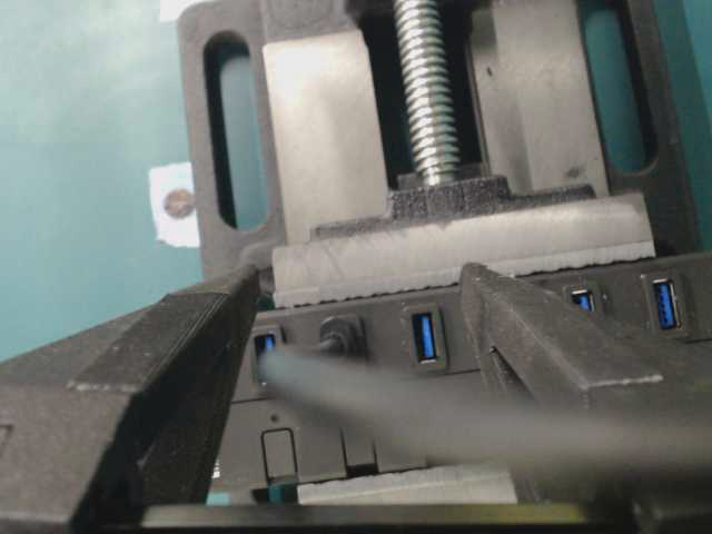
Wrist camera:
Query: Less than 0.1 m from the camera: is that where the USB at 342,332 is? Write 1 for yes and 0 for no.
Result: 0
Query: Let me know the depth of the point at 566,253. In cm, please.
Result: Approximately 18.9 cm.
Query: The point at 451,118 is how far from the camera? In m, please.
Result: Approximately 0.206 m.
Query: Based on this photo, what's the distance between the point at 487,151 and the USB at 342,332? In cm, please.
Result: Approximately 7.5 cm.
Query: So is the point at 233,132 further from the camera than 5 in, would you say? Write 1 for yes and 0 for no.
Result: 1
